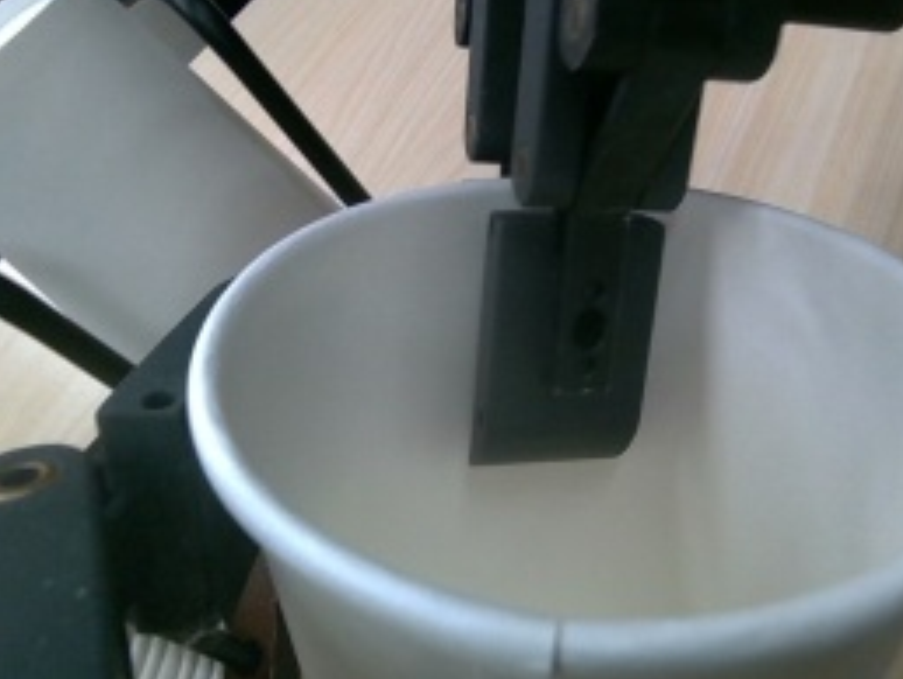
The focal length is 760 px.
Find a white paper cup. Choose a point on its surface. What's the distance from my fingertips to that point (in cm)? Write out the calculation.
Where the fingertips would meet: pixel (552, 313), depth ~ 11.4 cm
White paper cup: pixel (50, 124), depth ~ 14.5 cm
Ahead = object depth - fingertip depth = 14.5 - 11.4 = 3.1 cm
Right of the fingertips ~ -9.3 cm
Down from the fingertips ~ -3.4 cm
Total distance = sqrt(ahead**2 + right**2 + down**2) = sqrt(3.1**2 + (-9.3)**2 + (-3.4)**2) = 10.4 cm
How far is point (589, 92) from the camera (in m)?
0.083
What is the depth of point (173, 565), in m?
0.072
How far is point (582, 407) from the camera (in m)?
0.090
